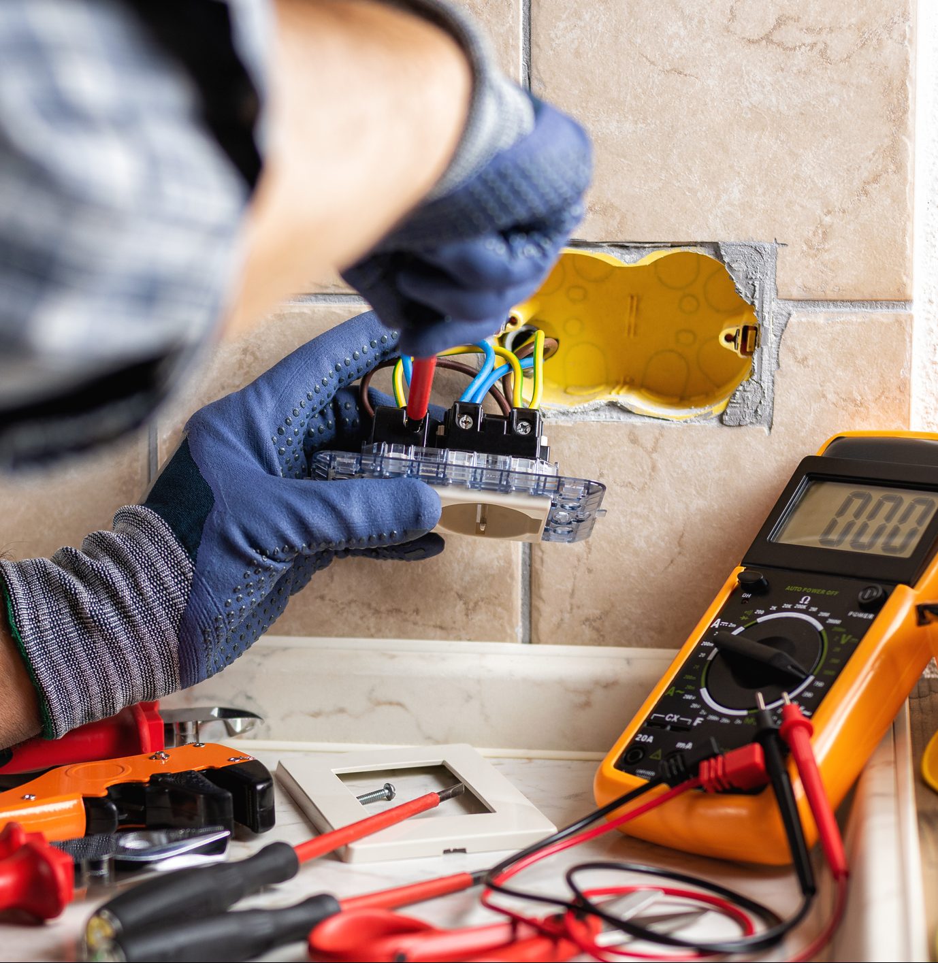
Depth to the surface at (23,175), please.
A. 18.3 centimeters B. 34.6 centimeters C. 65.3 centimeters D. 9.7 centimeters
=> B
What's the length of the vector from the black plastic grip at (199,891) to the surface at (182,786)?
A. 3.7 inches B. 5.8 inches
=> A
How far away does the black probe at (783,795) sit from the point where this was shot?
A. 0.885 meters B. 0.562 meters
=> B
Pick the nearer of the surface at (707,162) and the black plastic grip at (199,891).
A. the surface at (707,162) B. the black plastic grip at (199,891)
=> B
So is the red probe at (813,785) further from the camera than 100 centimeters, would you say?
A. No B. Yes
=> A
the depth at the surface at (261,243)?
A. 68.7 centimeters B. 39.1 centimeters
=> B
